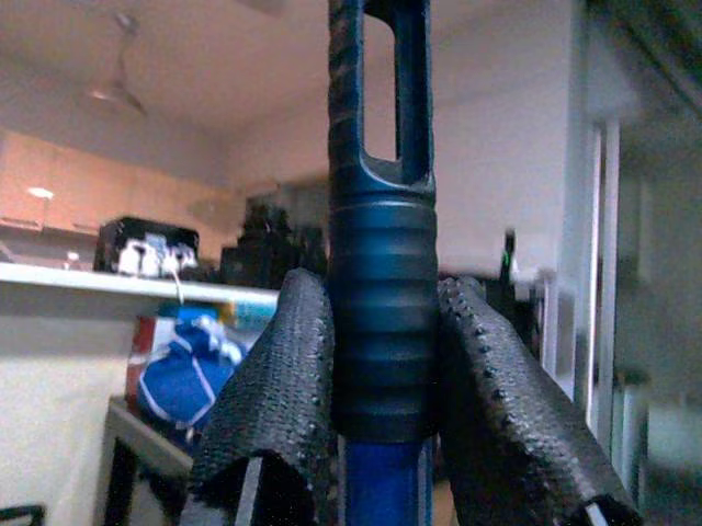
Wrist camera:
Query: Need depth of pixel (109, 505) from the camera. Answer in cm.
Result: Maybe 108.5 cm.
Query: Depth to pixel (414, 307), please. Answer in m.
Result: Around 0.083 m.
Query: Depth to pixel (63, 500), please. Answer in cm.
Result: It's about 108.5 cm away.
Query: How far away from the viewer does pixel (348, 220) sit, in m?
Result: Maybe 0.085 m.
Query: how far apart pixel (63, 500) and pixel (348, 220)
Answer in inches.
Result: Best guess: 53.9 in.
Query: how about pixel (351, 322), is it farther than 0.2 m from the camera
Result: nope
